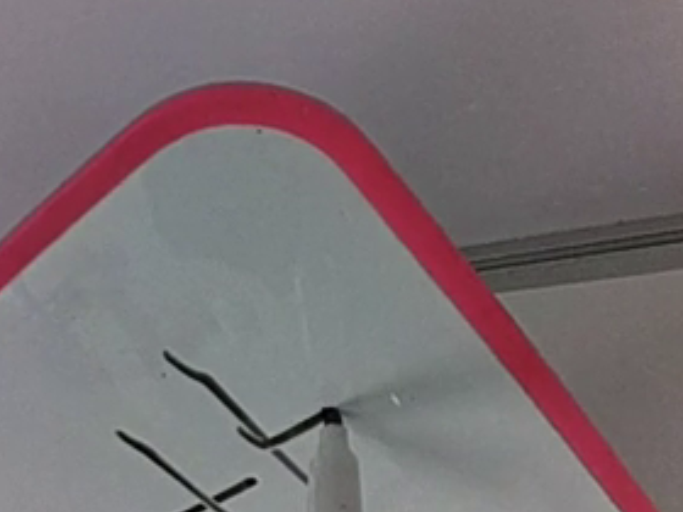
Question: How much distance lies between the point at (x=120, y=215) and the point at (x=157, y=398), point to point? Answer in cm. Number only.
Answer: 3.5

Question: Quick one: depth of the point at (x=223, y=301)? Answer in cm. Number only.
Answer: 13.4

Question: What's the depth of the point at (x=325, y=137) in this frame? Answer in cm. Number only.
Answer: 12.3

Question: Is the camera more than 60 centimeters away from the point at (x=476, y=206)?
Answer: Nope

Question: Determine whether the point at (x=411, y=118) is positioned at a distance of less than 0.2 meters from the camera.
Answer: Nope

